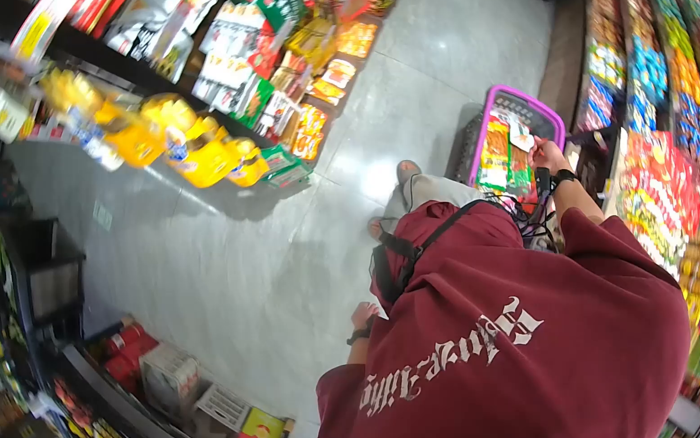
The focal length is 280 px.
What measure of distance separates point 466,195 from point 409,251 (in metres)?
0.174

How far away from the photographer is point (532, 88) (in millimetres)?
1202

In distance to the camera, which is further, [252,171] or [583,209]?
[252,171]

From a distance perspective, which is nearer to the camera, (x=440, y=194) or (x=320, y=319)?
(x=440, y=194)

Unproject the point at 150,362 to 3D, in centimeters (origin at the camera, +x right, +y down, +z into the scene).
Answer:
(-129.4, 93.3, 126.3)

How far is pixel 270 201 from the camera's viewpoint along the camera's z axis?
1.441m

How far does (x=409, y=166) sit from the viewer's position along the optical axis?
4.372 ft

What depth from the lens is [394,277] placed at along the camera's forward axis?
538 millimetres

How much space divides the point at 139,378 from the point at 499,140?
2.390m

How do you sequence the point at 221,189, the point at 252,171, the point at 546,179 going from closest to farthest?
the point at 546,179, the point at 252,171, the point at 221,189

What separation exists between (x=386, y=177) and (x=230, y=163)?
108.0 cm

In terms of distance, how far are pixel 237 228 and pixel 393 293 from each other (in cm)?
118.5

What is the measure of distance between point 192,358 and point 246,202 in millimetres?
1131

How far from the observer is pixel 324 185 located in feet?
4.672

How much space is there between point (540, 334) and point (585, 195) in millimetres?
362

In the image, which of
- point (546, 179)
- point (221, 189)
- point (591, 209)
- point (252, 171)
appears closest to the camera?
point (591, 209)

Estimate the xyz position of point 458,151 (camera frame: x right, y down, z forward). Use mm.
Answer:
(544, -335, 1279)

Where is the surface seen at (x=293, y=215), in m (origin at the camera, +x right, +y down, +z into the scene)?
(-0.297, -0.017, 1.439)

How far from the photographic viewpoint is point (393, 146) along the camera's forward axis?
136.6cm

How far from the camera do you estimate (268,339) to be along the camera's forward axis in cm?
150.6

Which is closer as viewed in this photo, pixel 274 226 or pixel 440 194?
pixel 440 194

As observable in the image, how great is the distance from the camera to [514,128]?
1033mm

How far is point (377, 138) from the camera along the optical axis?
1368 millimetres
